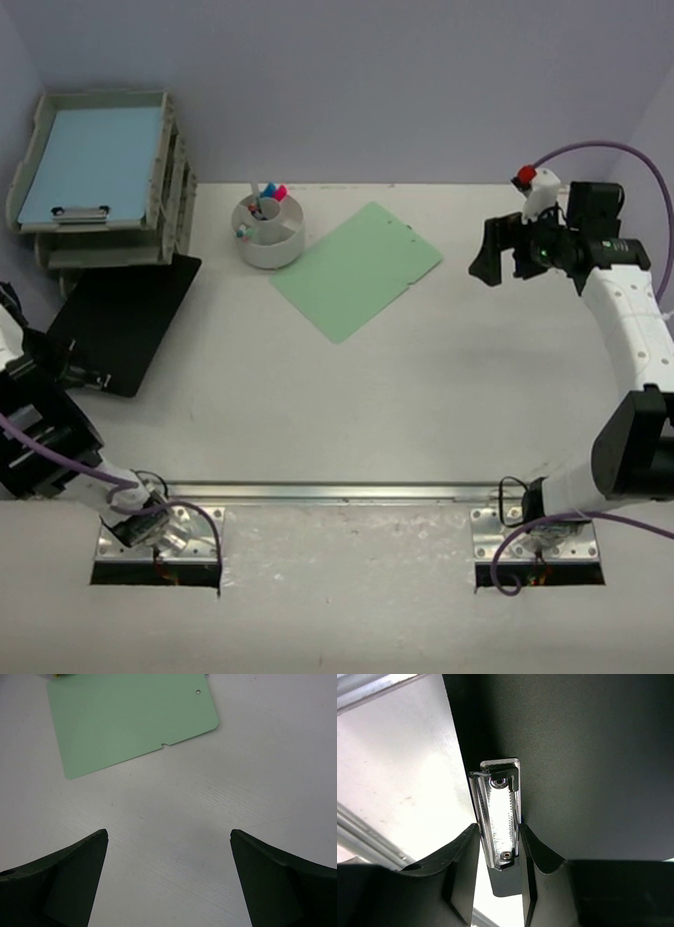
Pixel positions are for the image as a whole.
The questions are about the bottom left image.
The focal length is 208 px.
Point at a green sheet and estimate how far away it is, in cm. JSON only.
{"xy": [132, 721], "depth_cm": 38.7}
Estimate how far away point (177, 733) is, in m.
0.370
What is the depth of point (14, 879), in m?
0.064
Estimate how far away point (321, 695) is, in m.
0.333
